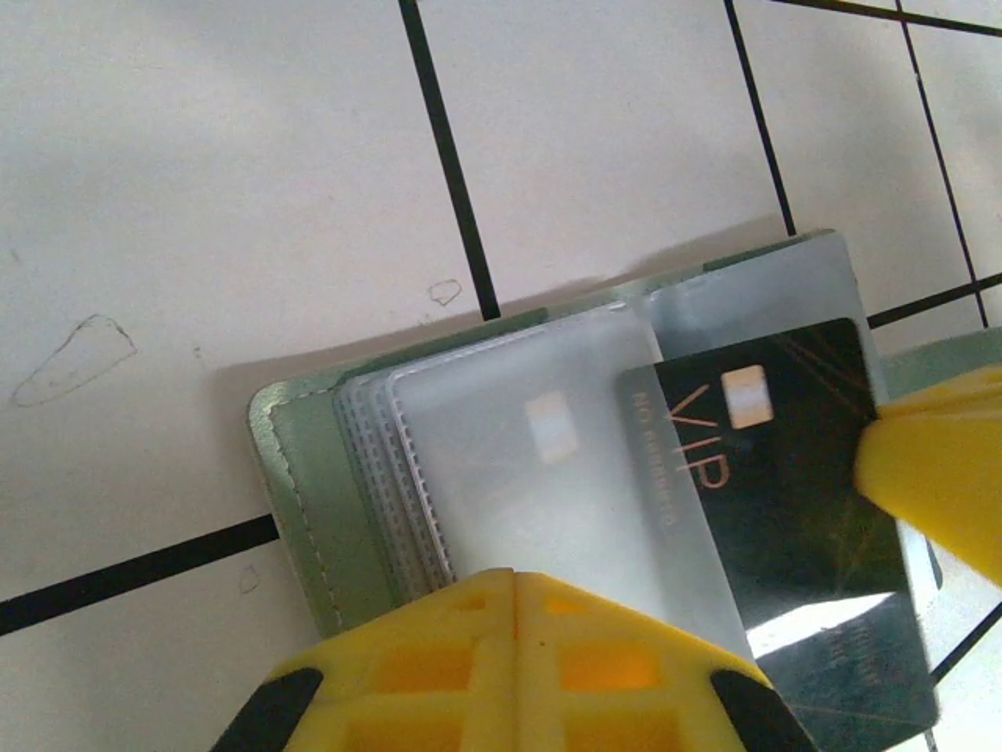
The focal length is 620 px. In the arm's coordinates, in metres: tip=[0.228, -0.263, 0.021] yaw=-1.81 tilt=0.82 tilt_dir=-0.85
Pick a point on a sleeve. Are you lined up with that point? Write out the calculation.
Sleeve: at (603, 486)
Going straight down, the gripper lands at: (464, 593)
Error right in the picture ≈ 0.020 m
Error up in the picture ≈ 0.018 m
Picture right, in the arm's axes = (cos(yaw), sin(yaw)) = (cos(-1.81), sin(-1.81)) = (-0.237, -0.972)
Picture up, in the arm's axes = (-sin(yaw), cos(yaw)) = (0.972, -0.237)
Move = error right * picture right + error up * picture up = 0.020 * (-0.237, -0.972) + 0.018 * (0.972, -0.237) = (0.013, -0.024) m
New position = tip + move = (0.228, -0.263) + (0.013, -0.024) = (0.241, -0.287) m
Distance to move = sqrt(0.013^2 + (-0.024)^2) = 0.027 m
Lined up (within 0.02 m)? 0.027 >= 0.02, so no
